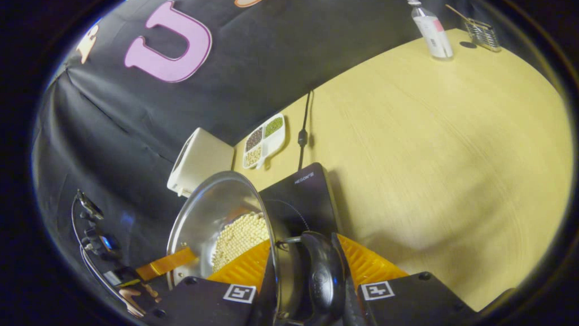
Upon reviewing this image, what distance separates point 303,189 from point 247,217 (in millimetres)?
91

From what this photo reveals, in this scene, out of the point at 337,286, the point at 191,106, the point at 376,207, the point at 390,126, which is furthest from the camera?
the point at 191,106

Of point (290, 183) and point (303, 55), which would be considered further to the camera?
point (303, 55)

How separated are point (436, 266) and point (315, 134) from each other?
0.361 m

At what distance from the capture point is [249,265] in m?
0.097

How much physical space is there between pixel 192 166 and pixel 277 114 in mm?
299

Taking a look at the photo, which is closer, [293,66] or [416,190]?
[416,190]

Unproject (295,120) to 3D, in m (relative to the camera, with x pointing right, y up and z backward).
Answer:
(0.016, 0.129, -0.476)

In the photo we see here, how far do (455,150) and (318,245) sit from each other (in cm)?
23.6

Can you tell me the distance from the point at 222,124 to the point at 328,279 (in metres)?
0.608

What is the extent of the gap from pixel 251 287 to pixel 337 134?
332mm

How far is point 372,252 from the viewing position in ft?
0.331

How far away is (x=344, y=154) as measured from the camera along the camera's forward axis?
313 millimetres

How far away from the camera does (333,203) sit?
224 mm

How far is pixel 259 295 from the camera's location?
0.212 feet

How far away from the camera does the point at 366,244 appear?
0.204 metres

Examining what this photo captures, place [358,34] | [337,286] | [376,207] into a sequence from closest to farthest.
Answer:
[337,286]
[376,207]
[358,34]

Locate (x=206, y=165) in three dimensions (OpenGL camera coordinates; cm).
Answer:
(-24.3, -0.9, -49.1)

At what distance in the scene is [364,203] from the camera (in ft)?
0.788

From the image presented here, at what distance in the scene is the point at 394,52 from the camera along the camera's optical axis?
1.182ft

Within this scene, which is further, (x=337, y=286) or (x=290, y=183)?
(x=290, y=183)

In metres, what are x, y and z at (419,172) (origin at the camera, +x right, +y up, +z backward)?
(0.177, -0.015, -0.202)

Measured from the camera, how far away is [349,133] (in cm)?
32.9
